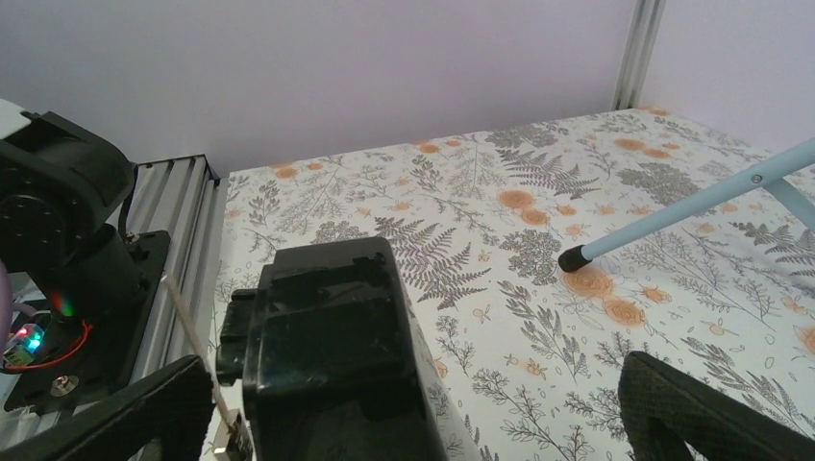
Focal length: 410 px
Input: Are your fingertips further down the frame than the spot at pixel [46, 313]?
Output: Yes.
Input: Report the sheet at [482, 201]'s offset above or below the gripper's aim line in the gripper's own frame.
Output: Down 0.098 m.
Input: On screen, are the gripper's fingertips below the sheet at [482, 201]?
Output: Yes.
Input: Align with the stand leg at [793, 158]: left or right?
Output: Right.
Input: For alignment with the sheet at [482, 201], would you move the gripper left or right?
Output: Right.
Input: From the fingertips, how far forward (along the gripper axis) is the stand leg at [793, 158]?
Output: 0.161 m.
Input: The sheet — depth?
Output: 0.477 m.
